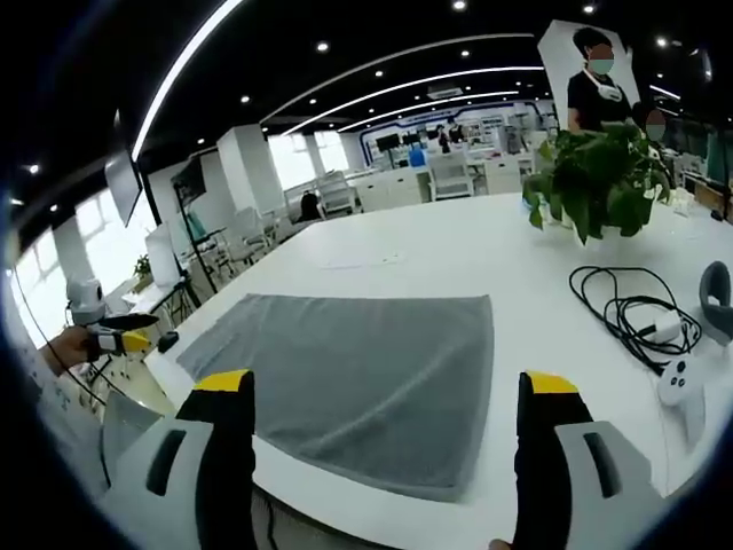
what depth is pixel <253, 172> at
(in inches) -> 156.4 inches
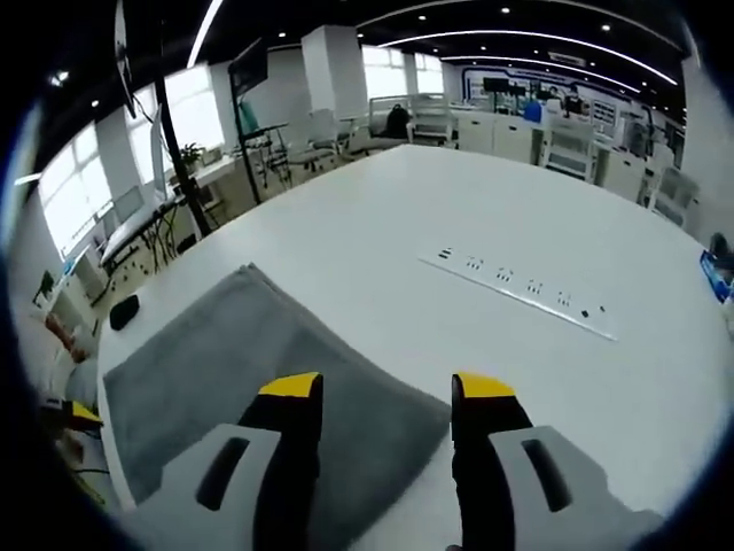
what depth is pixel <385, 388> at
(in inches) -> 7.3 inches
